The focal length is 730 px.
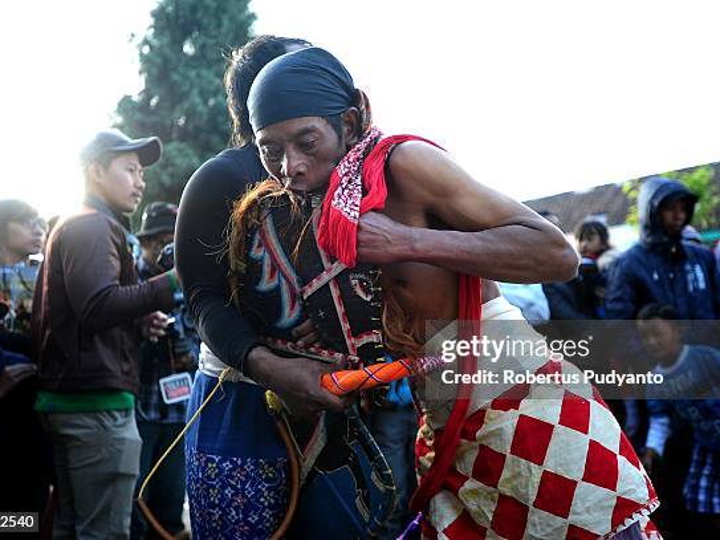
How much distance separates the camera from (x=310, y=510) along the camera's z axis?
1914mm

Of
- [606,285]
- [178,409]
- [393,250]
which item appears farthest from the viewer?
[606,285]

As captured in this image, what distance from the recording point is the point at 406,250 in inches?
61.8

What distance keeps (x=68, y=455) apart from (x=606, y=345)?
10.9 ft

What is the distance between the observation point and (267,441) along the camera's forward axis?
1.95 meters

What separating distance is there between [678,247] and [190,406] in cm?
370

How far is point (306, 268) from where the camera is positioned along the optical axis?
5.92 ft

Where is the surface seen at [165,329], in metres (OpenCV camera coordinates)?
(-1.03, 0.32, 3.82)

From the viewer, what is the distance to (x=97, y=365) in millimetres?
3046

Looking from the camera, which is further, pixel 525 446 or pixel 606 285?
pixel 606 285

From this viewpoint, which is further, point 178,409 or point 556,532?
point 178,409

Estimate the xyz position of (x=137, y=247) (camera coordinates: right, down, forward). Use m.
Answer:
(-1.29, -0.13, 4.19)

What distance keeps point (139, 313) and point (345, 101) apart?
1622mm

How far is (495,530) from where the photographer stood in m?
1.63

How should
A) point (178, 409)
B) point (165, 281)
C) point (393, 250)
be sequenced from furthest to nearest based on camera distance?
point (178, 409) → point (165, 281) → point (393, 250)

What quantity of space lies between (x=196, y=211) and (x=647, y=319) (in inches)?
131

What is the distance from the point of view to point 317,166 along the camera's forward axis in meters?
1.68

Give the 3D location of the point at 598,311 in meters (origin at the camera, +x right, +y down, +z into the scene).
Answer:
(1.73, 0.30, 5.28)

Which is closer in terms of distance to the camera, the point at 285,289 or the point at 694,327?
the point at 285,289

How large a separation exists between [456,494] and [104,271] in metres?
1.88

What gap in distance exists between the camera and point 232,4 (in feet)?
60.3

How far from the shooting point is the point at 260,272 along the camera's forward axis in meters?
1.90

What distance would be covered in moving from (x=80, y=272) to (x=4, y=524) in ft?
3.94
